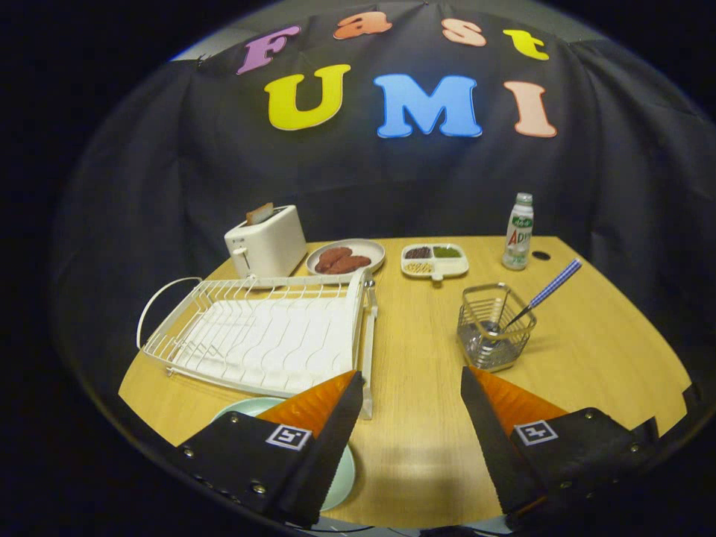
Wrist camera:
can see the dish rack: 1
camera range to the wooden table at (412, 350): 326 mm
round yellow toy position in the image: can't see any round yellow toy
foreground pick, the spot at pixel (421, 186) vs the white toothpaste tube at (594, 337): no white toothpaste tube in view
